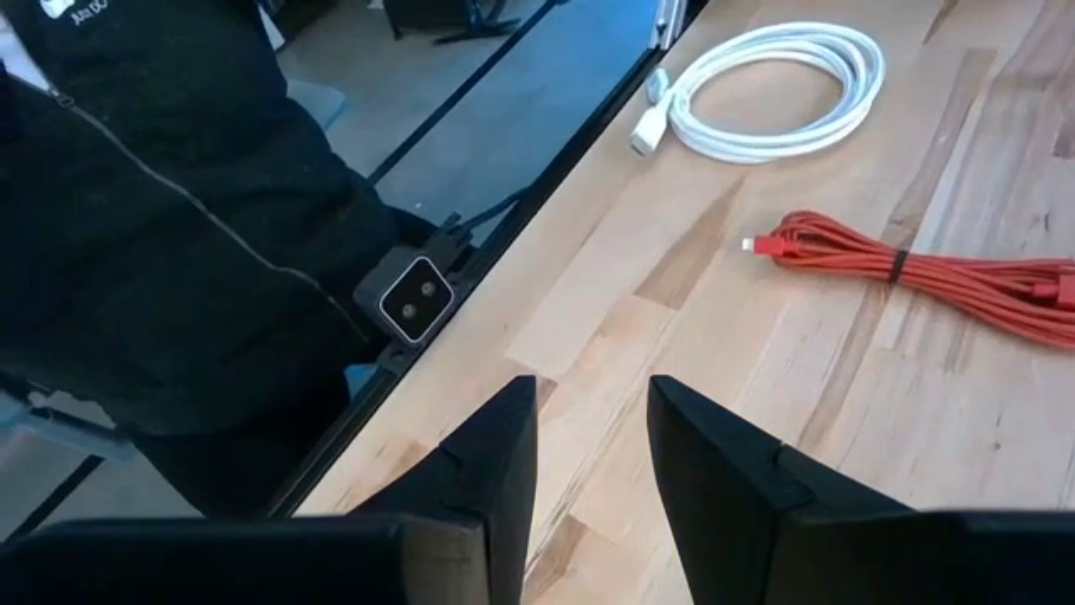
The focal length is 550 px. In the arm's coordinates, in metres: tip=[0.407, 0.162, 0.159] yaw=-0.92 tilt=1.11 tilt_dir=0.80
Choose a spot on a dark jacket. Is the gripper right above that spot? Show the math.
Dark jacket: at (153, 220)
Spot straight below the gripper: (688, 596)
Offset right in the image: about -0.317 m
Offset up in the image: about 0.231 m
Image right, in the arm's axes = (cos(yaw), sin(yaw)) = (cos(-0.92), sin(-0.92)) = (0.606, -0.796)
Image up, in the arm's axes = (-sin(yaw), cos(yaw)) = (0.796, 0.606)
Move = offset right * image right + offset up * image up = -0.317 * (0.606, -0.796) + 0.231 * (0.796, 0.606) = (-0.008, 0.392) m
New position = tip + move = (0.407, 0.162) + (-0.008, 0.392) = (0.399, 0.554) m
Distance to move = sqrt((-0.008)^2 + 0.392^2) = 0.392 m
Lined up (within 0.02 m)? 0.392 >= 0.02, so no
